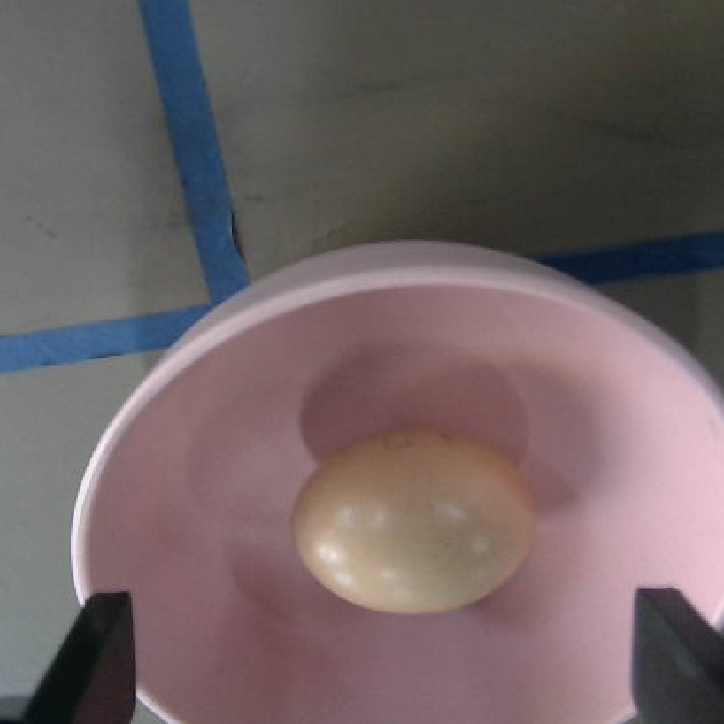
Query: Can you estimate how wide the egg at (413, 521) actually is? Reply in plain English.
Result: The span of the egg at (413, 521) from edge to edge is 57 mm.
